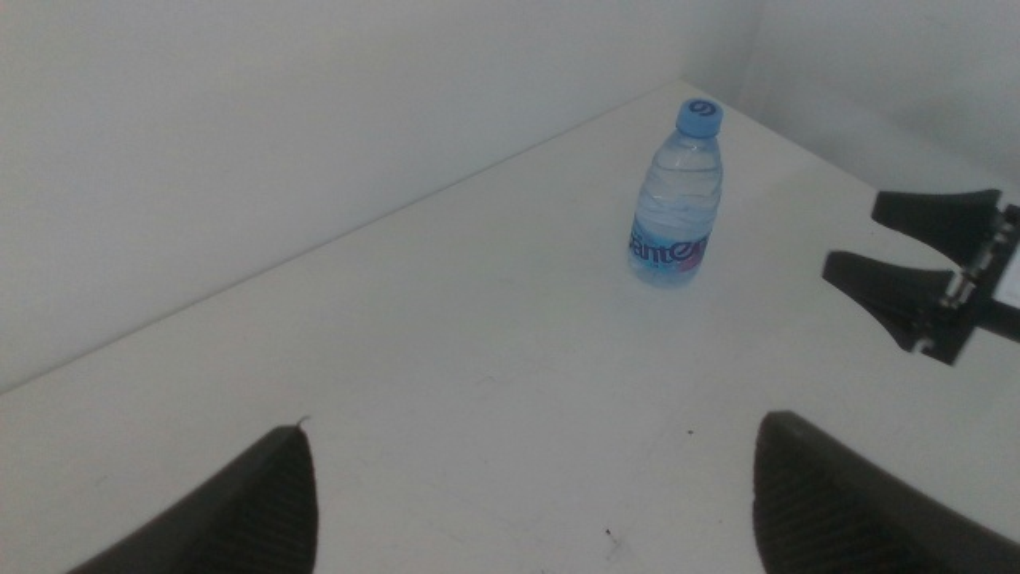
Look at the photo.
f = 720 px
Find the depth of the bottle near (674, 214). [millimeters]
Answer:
about 561 millimeters
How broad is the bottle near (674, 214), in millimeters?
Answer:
about 59 millimeters
